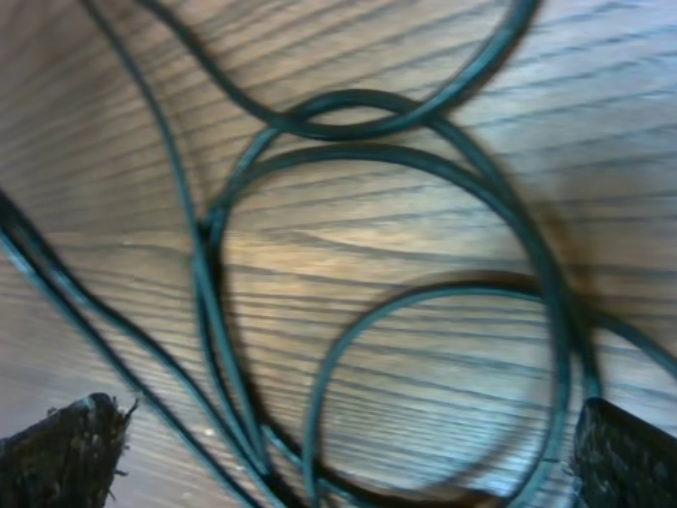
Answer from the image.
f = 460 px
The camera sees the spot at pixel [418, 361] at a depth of 5.7 in.
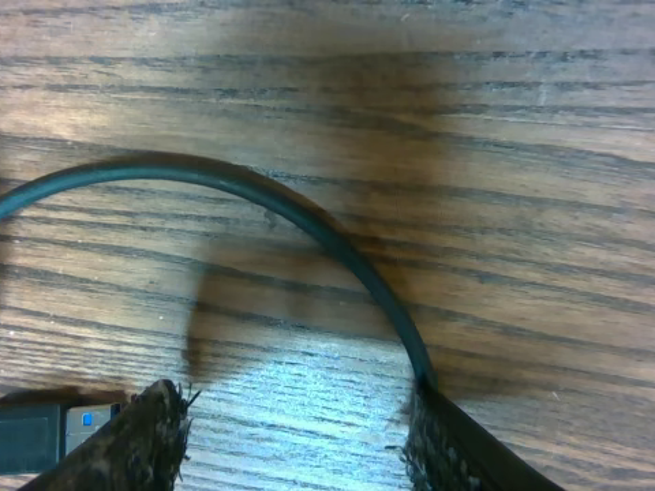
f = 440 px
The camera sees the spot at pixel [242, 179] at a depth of 3.4 in.
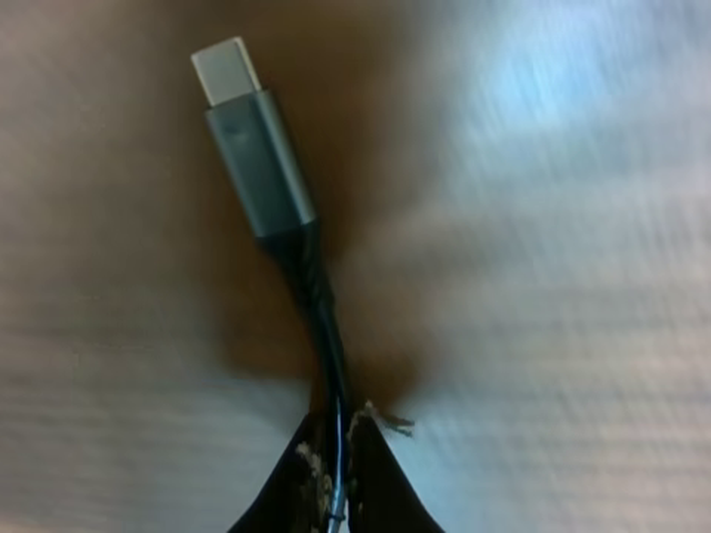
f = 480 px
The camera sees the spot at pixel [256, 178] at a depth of 2.9 in.
